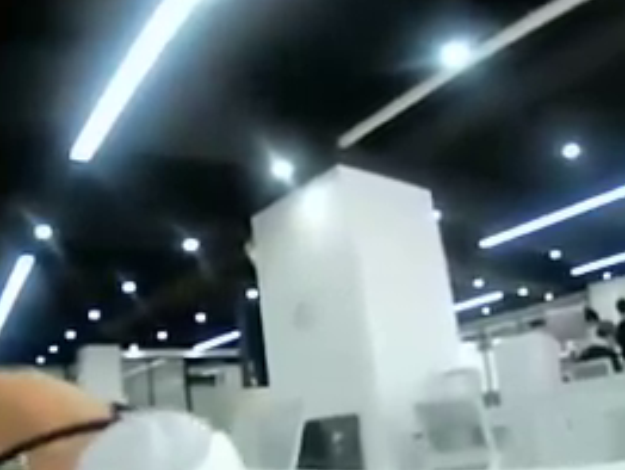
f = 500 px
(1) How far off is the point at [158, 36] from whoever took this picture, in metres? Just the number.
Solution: 2.084
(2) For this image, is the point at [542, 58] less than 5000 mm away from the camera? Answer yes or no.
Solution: yes
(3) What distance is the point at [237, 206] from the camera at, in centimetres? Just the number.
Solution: 403.6
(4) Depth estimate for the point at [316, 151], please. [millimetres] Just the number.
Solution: 3549
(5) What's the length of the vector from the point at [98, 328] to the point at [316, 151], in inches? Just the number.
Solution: 120.5
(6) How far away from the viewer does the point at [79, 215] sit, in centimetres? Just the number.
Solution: 365.0
